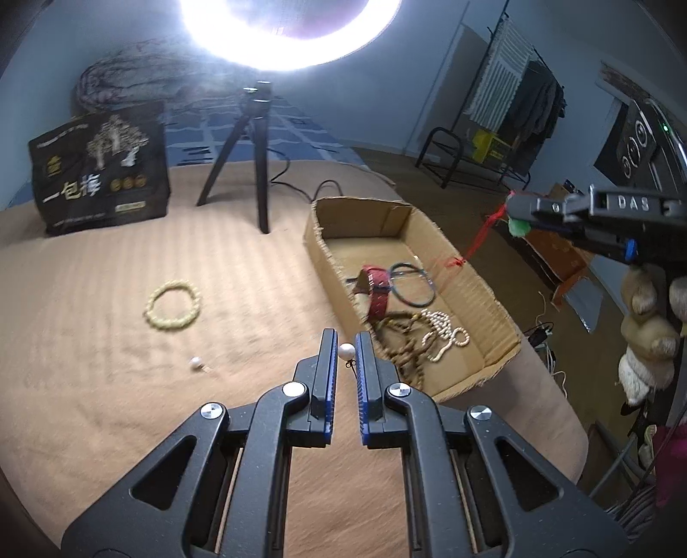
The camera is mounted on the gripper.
The range from the camera to point (309, 335) is 25.5 centimetres.
Checking point (404, 249) against point (163, 307), the farther from the camera turns out to be point (404, 249).
Measured from the camera, point (421, 79) is 157.4 centimetres away.
Point (269, 277) is at a depth of 29.5 centimetres.
